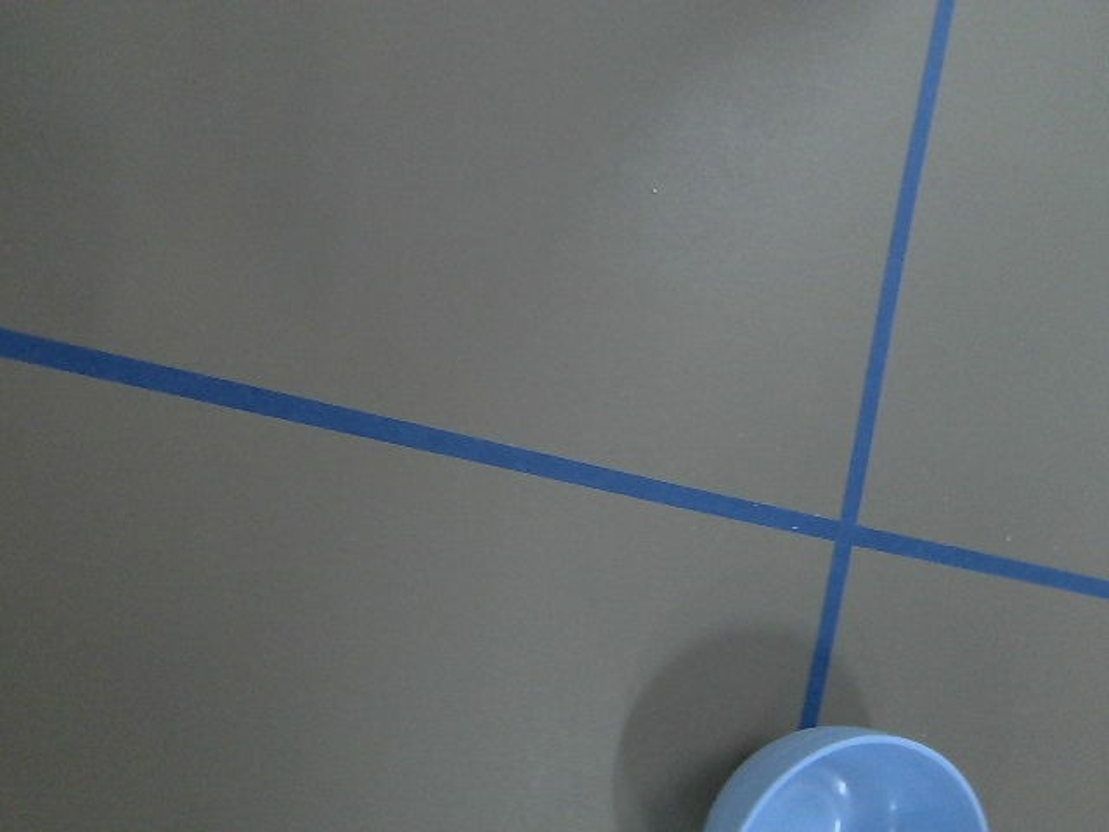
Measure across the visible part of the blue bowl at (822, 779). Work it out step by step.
Actual span ≈ 10.4 cm
Edges: (730, 779), (964, 779)
Span in pixels = 964 - 730 = 234 px
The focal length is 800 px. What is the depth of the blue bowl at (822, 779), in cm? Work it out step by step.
Depth = focal length · actual span / span in pixels = 800 · 10.4 / 234 = 35.6 cm
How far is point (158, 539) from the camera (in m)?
0.30
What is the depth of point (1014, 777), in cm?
43.4
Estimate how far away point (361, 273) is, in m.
0.32
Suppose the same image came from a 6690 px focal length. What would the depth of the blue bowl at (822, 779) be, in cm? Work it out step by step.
Depth = focal length · actual span / span in pixels = 6690 · 10.4 / 234 = 297.3 cm
